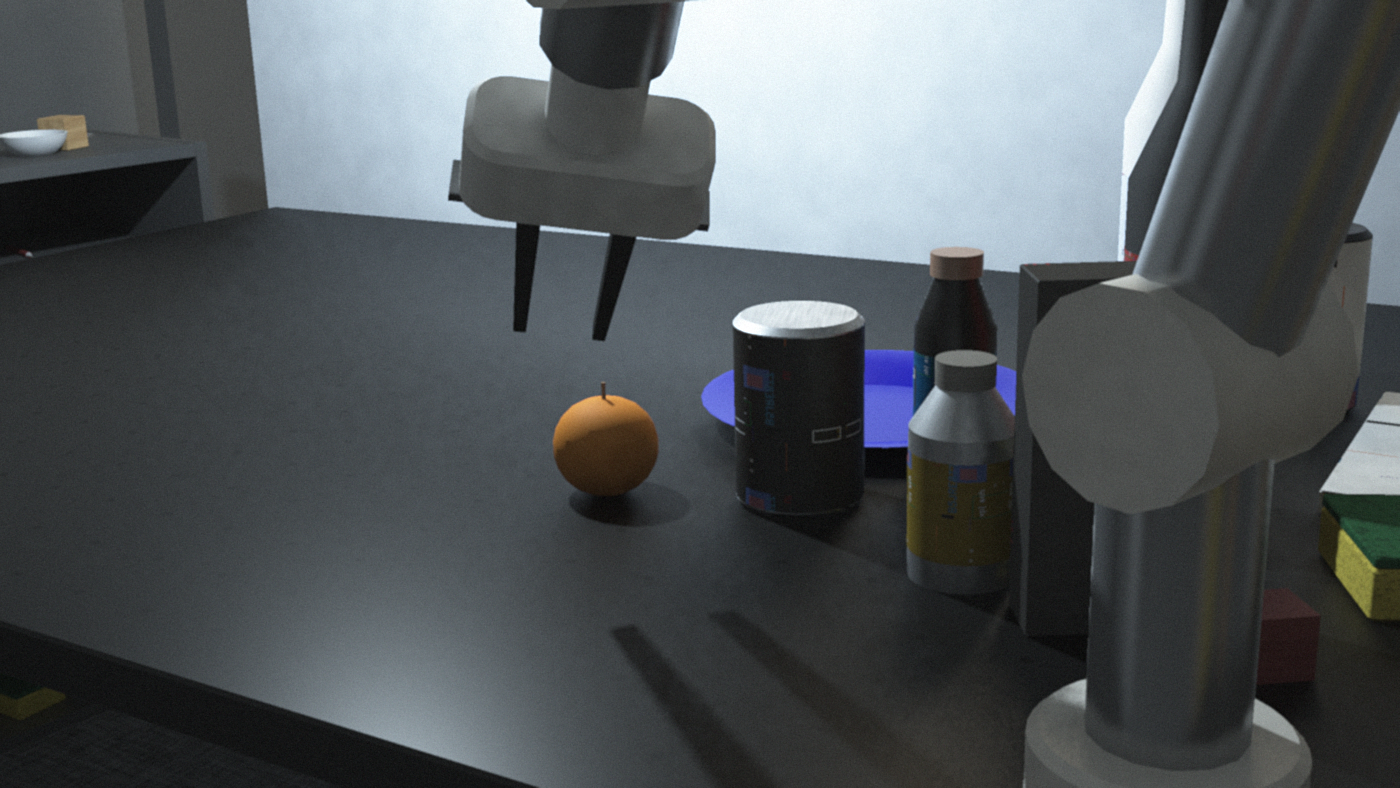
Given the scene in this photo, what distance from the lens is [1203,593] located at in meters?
0.52

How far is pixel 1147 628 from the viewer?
52.5 cm

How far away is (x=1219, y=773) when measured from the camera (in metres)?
0.53

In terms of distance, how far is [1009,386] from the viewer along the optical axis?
1.06 metres

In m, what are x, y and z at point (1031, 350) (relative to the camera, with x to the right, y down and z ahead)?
(0.111, -0.015, 0.523)

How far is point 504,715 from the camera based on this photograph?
0.66 m

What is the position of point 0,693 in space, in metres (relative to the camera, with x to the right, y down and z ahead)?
(-0.877, 0.375, 1.950)

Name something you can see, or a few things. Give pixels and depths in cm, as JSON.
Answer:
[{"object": "bottle", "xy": [961, 479], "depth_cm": 75.0}]

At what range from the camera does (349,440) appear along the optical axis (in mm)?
1032

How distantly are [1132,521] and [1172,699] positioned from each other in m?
0.06

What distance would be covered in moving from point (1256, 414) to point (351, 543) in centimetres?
52.4

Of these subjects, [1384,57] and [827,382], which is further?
[827,382]

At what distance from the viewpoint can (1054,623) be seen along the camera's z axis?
71.7 cm

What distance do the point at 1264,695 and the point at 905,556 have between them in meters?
0.21

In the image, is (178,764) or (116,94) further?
(116,94)

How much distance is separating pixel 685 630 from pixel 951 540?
5.44 inches

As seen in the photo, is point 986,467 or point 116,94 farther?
point 116,94

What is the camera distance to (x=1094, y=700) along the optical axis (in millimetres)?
553
